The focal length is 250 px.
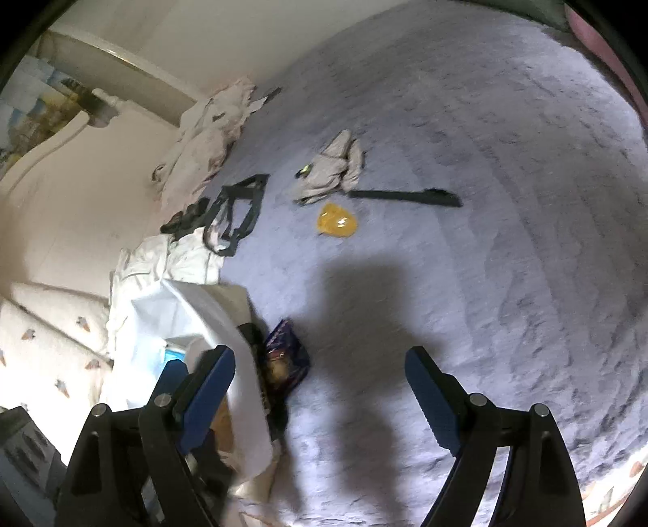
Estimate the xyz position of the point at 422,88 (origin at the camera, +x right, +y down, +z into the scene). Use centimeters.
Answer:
(16.8, -31.2, 28.5)

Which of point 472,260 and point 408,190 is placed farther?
point 408,190

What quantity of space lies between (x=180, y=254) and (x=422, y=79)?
0.590 metres

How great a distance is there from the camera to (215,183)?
63.6 centimetres

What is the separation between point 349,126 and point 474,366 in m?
0.387

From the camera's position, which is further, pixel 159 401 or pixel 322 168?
pixel 322 168

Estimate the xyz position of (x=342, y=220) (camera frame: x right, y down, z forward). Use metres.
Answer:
(0.027, -0.071, 0.283)

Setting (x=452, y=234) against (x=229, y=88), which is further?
(x=229, y=88)

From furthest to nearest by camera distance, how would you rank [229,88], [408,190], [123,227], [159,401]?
[229,88] > [123,227] > [408,190] > [159,401]

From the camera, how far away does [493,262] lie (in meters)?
0.184

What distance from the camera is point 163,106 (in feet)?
2.836

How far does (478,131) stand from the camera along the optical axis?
21.5 cm

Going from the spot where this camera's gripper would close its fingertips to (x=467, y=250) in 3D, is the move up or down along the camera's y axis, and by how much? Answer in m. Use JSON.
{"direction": "up", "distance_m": 0.066}

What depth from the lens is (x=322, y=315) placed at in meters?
0.283

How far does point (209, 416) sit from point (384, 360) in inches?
7.06

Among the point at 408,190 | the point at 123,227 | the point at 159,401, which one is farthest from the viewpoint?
the point at 123,227

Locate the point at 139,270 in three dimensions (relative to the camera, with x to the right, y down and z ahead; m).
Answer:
(-0.414, -0.025, 0.468)

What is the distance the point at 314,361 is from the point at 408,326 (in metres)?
0.113

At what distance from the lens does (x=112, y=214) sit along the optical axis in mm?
596

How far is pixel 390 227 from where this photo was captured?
0.854ft

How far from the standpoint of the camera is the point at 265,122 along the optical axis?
586mm

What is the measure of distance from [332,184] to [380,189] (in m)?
0.060

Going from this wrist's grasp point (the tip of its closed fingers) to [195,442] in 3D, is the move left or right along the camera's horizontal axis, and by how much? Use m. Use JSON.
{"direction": "left", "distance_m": 0.043}

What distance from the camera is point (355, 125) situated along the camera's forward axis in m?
0.348

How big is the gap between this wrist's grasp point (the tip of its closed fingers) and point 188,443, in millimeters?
83

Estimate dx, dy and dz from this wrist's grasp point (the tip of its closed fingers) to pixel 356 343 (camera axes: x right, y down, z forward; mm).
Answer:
(38, 26, 117)

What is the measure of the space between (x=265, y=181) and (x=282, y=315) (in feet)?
0.909
